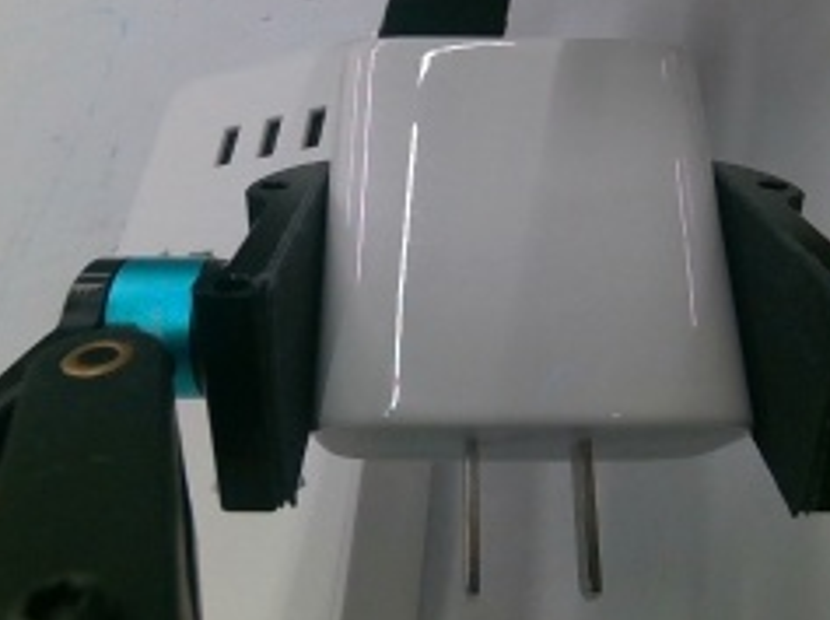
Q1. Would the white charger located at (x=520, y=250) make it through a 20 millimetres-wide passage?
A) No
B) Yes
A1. A

